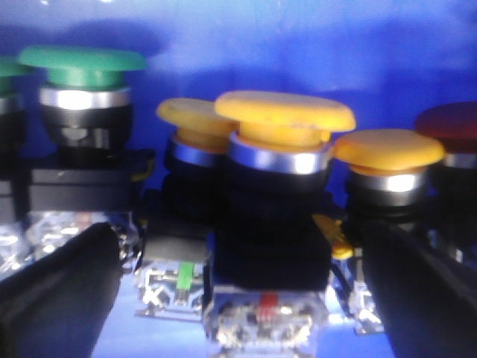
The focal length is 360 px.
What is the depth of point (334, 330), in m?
0.174
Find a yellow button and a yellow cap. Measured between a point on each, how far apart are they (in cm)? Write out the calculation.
Yellow button: at (273, 118), depth ≈ 9.5 cm
Yellow cap: at (203, 130), depth ≈ 11.8 cm
Difference in the image plane ≈ 2.1 cm
Depth difference = 11.8 - 9.5 = 2.3 cm
Distance = √(difference in the image plane² + depth difference²) = √(2.1² + 2.3²) = 3.1 cm
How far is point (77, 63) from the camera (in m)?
0.109
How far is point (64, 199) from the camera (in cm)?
12.0
